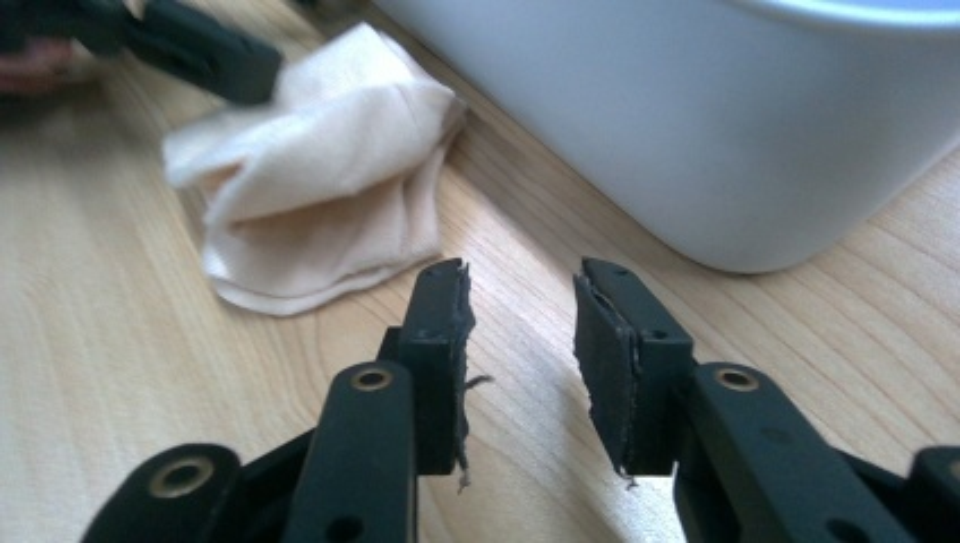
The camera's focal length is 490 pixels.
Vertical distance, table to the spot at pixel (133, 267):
0 millimetres
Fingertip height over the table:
25 millimetres
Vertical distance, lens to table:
124 millimetres
